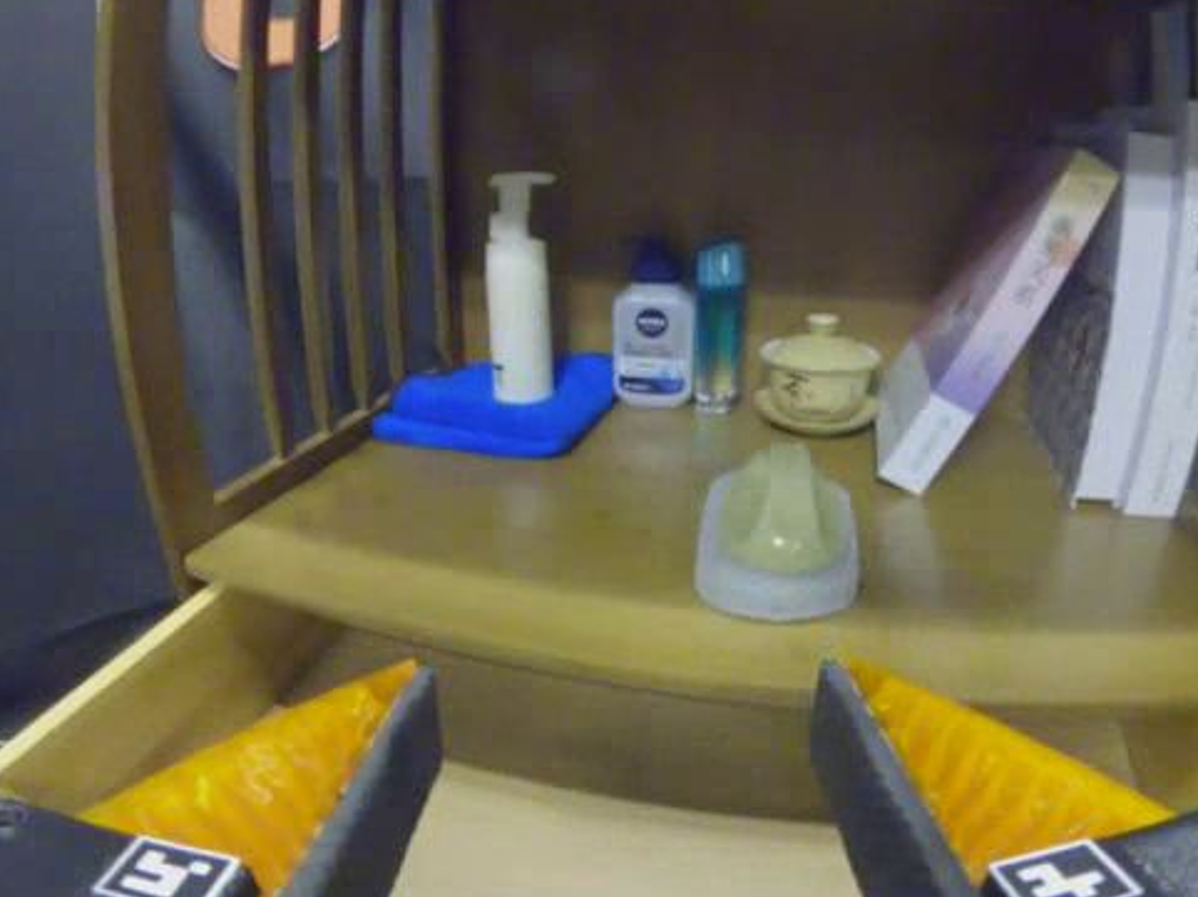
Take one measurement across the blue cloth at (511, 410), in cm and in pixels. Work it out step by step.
Physical size: about 16.7 cm
Endpoints: (373, 423), (613, 401)
Size in the image = sqrt((613 - 373)^2 + (423 - 401)^2) = 241 px
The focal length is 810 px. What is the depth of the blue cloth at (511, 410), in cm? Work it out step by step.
Depth = focal length * physical size / size in the image = 810 * 16.7 / 241 = 56.1 cm
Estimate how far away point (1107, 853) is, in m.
0.066
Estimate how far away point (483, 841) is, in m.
0.325
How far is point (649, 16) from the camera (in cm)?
54.1
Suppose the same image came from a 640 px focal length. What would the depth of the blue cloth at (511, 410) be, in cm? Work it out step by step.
Depth = focal length * physical size / size in the image = 640 * 16.7 / 241 = 44.3 cm
